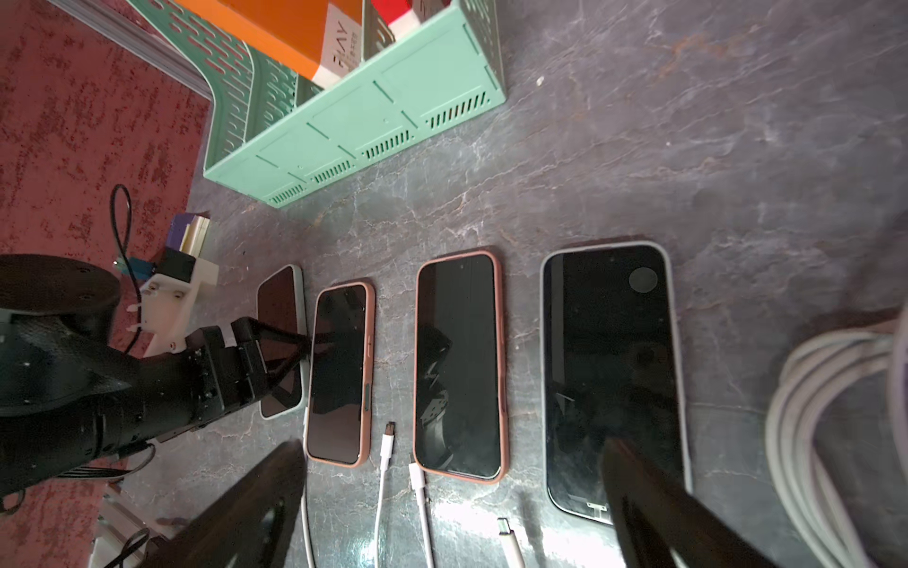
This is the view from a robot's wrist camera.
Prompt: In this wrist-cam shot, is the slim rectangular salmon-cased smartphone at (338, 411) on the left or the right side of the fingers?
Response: left

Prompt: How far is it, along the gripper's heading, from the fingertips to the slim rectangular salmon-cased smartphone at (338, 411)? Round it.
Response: 15 cm

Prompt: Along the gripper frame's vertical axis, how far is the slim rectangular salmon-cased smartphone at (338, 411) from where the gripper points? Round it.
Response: down 14 cm

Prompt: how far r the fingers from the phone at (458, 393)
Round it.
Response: 14 cm

